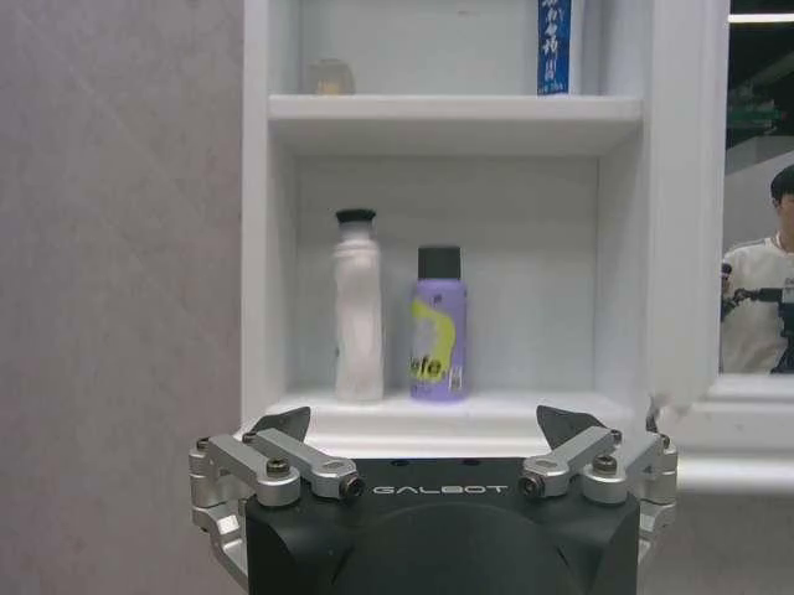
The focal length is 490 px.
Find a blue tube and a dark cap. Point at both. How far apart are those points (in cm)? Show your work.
Blue tube: pixel (553, 45), depth ≈ 39.0 cm
Dark cap: pixel (439, 263), depth ≈ 37.2 cm
Difference in the image plane ≈ 20.2 cm
Depth difference = 39.0 - 37.2 = 1.8 cm
Distance = √(difference in the image plane² + depth difference²) = √(20.2² + 1.8²) = 20.3 cm
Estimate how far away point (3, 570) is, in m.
0.458
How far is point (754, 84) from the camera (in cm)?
34.1
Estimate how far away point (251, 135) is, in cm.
33.7
